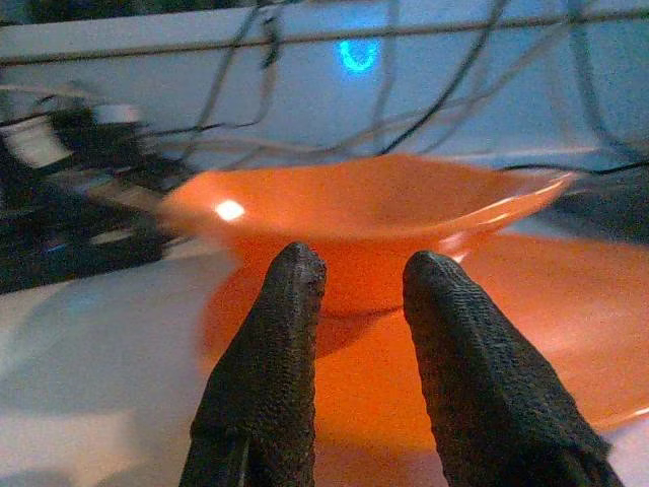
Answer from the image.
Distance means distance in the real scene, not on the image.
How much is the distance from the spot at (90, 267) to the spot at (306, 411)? 30.4 cm
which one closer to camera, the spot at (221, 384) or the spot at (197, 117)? the spot at (221, 384)
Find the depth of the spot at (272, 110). 52.8 cm
